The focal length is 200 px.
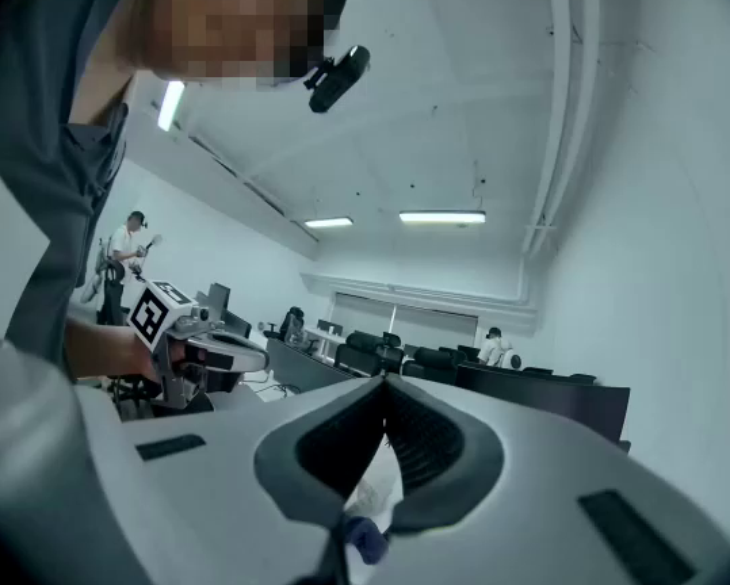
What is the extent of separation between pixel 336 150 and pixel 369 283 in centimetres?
251.3

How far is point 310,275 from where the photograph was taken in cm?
503.6

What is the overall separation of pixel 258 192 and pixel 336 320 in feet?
11.461

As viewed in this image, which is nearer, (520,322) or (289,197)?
(520,322)

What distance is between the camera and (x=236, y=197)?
11.953 feet

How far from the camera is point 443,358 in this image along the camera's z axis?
177.0cm

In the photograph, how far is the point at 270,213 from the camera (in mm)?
4308

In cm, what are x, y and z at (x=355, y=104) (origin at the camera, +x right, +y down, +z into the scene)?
(-15.9, -205.6, 173.7)

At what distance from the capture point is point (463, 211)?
2.249 metres

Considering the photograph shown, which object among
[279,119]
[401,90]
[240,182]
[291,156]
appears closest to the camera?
[401,90]

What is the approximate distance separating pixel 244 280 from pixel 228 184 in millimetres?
1996

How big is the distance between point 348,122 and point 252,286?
3625 mm

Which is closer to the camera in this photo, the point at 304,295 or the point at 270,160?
the point at 270,160

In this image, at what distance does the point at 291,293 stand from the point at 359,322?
1813 millimetres

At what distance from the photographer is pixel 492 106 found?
126.7 cm

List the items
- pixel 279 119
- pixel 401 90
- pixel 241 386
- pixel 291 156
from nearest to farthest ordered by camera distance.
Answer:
pixel 241 386, pixel 401 90, pixel 279 119, pixel 291 156

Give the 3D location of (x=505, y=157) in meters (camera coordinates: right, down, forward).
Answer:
(1.610, -1.558, 1.735)

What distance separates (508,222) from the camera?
2792 mm

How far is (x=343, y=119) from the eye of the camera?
1971 mm

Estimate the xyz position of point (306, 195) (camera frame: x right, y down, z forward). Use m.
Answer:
(-1.213, -1.937, 3.827)

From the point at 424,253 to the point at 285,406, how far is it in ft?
12.680

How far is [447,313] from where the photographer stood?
3.812 metres

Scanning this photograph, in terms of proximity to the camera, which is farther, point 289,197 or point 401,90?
point 289,197
